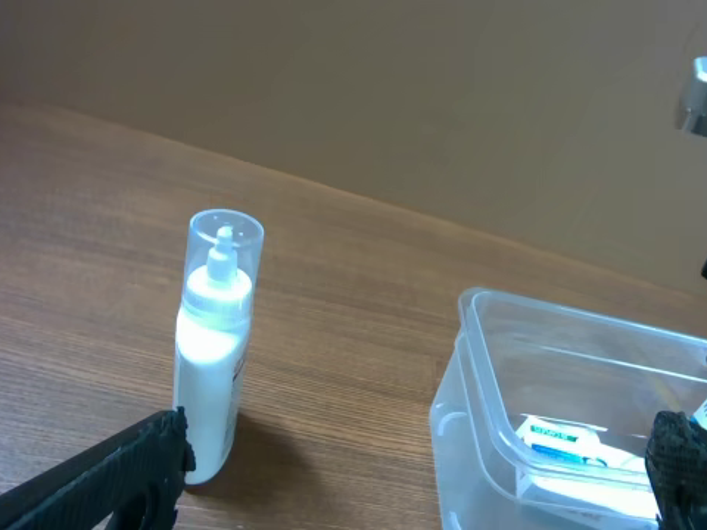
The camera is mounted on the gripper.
1. Which image direction, left or right, takes a centred tool away from the container at pixel (585, 368)?
(A) right (B) left
(B)
2. If you stood in front of the camera looking at it, would the container at pixel (585, 368) be on your left?
(A) yes (B) no
(A)
